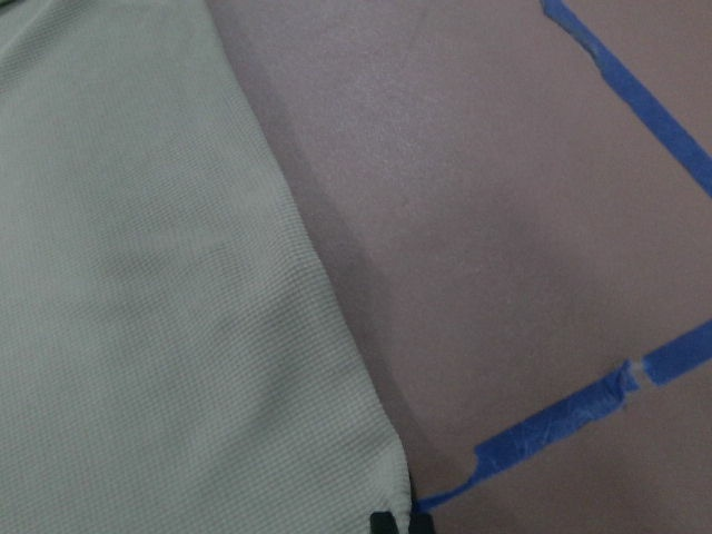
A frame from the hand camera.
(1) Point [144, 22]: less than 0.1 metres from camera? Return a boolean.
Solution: False
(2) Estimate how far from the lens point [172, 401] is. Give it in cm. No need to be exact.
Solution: Roughly 19 centimetres.
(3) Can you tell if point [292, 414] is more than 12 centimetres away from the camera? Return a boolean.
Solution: True
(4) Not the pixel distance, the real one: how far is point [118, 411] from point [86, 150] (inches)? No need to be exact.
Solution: Roughly 5 inches.
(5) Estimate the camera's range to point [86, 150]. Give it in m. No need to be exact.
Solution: Roughly 0.24 metres.
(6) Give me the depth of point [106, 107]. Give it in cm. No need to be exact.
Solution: Roughly 25 centimetres.
